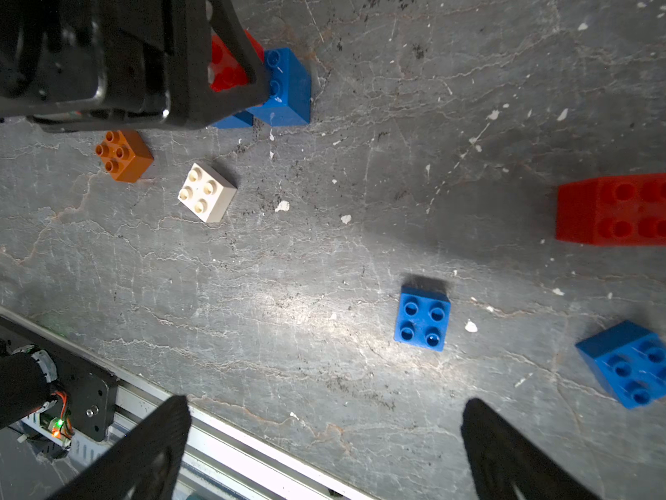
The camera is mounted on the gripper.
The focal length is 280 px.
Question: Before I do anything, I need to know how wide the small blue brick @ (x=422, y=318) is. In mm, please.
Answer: 31 millimeters

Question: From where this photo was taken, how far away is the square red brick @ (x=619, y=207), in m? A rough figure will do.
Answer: 0.13 meters

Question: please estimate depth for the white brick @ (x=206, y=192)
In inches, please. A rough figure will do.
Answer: 8 inches

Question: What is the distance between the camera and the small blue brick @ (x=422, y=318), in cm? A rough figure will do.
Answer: 18 centimeters

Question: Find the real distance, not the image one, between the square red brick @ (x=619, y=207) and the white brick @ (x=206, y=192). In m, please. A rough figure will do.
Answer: 0.25 meters

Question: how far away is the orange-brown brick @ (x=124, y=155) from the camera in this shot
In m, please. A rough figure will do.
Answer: 0.23 meters

